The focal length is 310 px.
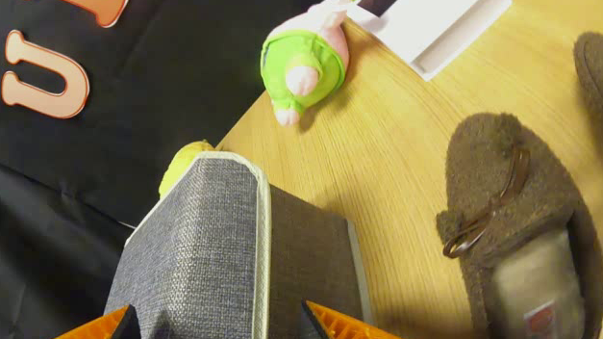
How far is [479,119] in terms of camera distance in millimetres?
252

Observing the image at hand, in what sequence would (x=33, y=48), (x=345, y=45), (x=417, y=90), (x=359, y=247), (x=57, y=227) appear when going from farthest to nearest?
(x=57, y=227)
(x=33, y=48)
(x=345, y=45)
(x=417, y=90)
(x=359, y=247)

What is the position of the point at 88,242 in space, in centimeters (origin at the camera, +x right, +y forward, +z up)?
(-67.9, 83.2, -27.7)

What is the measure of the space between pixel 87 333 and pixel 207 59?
27.69 inches

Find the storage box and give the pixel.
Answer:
(309, 243)

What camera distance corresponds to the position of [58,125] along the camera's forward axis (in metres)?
0.721

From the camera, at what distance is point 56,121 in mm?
712

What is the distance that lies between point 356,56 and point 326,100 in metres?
0.097

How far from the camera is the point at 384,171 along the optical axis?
0.320 m

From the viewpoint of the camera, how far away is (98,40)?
1.877 feet

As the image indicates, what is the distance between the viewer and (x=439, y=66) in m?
0.307

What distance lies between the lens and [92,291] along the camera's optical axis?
75.4cm

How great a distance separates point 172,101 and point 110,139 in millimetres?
254

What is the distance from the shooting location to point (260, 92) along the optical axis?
75.8cm

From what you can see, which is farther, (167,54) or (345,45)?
(167,54)

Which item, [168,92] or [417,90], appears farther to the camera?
[168,92]

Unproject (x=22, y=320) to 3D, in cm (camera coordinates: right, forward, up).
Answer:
(-77.2, 54.3, -52.1)

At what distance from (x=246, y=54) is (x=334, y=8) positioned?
0.386m
